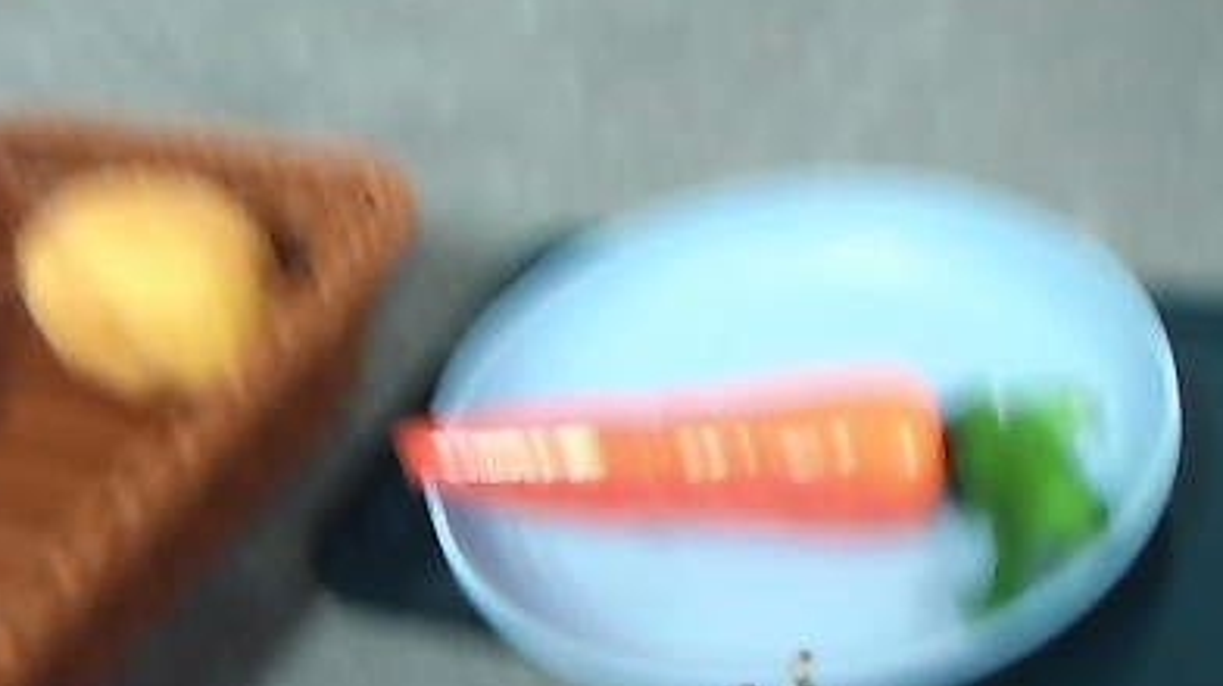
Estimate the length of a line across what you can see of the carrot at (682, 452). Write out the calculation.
Real size ≈ 14.1 cm
Opposite edges: (397, 452), (943, 452)
Apparent size = 943 − 397 = 546 px
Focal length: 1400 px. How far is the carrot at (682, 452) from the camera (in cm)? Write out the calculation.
Distance from the camera = focal length × real size ÷ apparent size = 1400 × 14.1 ÷ 546 = 36.2 cm
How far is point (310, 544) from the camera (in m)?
0.41
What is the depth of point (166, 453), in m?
0.34
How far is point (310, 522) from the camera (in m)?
0.41
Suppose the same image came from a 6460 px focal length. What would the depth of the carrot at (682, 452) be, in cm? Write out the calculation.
Distance from the camera = focal length × real size ÷ apparent size = 6460 × 14.1 ÷ 546 = 166.8 cm
